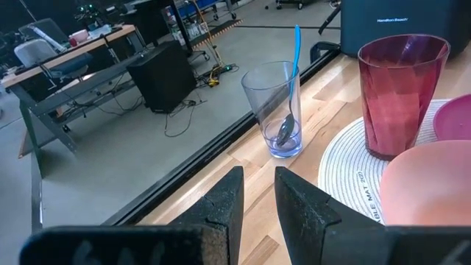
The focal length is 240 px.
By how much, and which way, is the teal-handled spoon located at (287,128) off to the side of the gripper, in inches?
Probably 2.7 inches right.
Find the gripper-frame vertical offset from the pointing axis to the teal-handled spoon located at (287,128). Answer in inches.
Shift 2.5 inches down.
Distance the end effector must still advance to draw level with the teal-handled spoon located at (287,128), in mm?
263 millimetres more.
